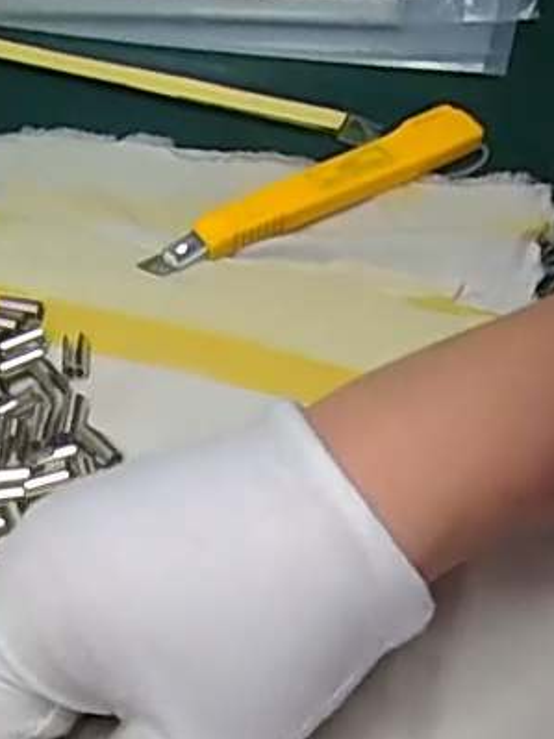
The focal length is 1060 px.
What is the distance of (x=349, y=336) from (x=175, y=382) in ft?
0.189

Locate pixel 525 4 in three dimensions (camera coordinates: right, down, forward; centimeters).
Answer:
(9.6, -14.3, 42.8)

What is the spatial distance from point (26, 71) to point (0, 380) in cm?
16.8

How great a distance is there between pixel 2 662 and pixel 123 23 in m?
0.315

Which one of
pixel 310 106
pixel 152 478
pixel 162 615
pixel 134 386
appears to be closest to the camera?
pixel 162 615

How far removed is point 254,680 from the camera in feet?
0.686

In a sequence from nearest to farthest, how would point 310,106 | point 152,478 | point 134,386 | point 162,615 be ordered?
1. point 162,615
2. point 152,478
3. point 134,386
4. point 310,106

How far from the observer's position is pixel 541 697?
0.263m

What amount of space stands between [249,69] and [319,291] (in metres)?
0.132

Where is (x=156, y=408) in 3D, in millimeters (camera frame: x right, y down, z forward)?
(-37, 12, 322)

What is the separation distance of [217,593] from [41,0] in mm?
326

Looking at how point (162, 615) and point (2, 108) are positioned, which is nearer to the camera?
point (162, 615)

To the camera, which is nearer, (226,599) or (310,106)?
(226,599)

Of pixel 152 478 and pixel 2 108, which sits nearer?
pixel 152 478

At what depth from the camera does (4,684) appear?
20.8 cm

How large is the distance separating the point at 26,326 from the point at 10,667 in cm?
15.2

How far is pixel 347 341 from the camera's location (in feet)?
1.116

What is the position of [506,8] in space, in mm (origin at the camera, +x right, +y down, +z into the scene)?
(89, -142, 428)

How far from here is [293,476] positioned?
0.217m

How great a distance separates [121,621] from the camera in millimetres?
207

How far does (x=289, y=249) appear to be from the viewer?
0.361 metres

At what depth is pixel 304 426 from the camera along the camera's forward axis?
22.6cm

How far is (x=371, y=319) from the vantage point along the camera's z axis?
1.132 ft
